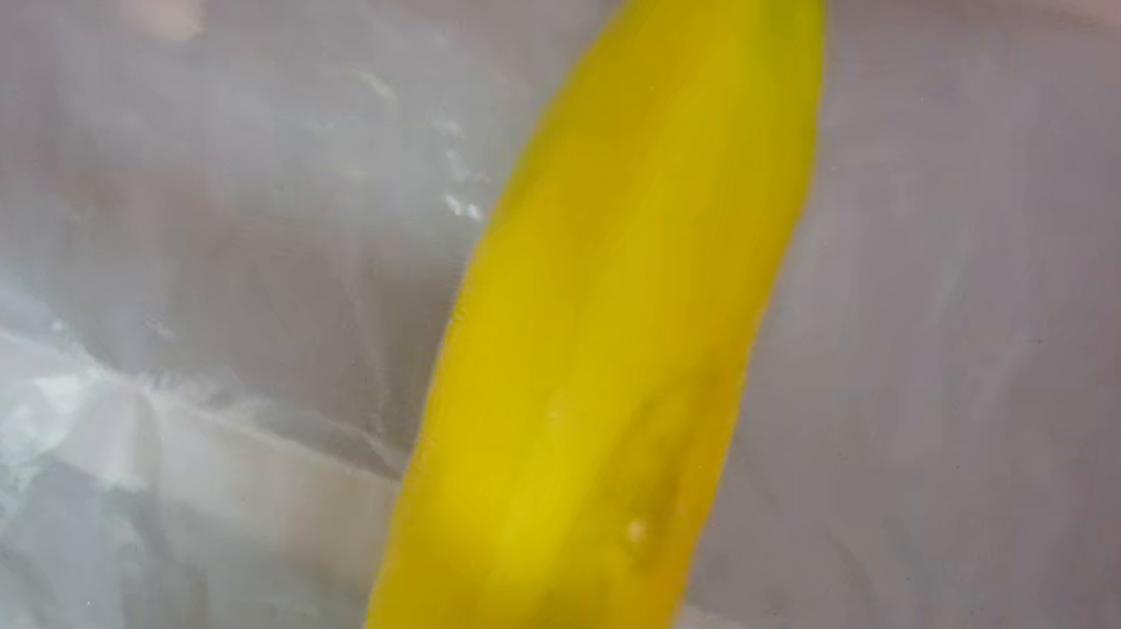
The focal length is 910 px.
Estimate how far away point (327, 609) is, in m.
0.109
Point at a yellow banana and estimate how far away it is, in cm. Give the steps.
Pixel: (512, 513)
Endpoints: (408, 472), (696, 532)
Apparent span = sqrt((696 - 408)^2 + (532 - 472)^2) = 294 px
Actual span: about 2.5 cm
Distance from the camera = focal length * actual span / apparent span = 910 * 2.5 / 294 = 7.7 cm
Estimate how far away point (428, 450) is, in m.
0.078
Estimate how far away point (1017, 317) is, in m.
0.111
